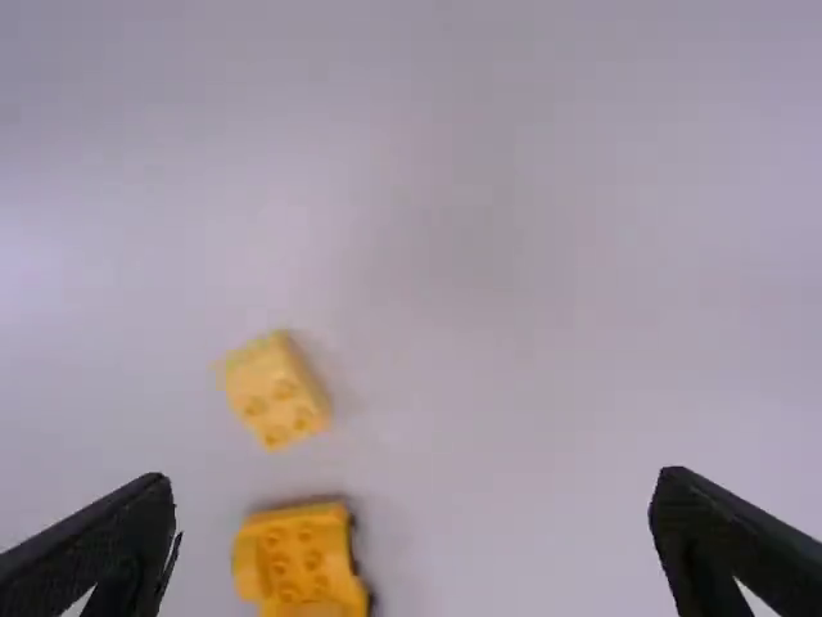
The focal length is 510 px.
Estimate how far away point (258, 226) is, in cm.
23.0
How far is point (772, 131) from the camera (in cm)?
22.5
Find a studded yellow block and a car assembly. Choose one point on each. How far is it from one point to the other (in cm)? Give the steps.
Studded yellow block: at (276, 390), depth ≈ 22.6 cm
Car assembly: at (303, 561), depth ≈ 24.1 cm
Difference in the image plane ≈ 8.5 cm
Depth difference = 24.1 - 22.6 = 1.5 cm
Total distance = √(difference in the image plane² + depth difference²) = √(8.5² + 1.5²) = 8.6 cm
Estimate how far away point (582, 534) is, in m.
0.268
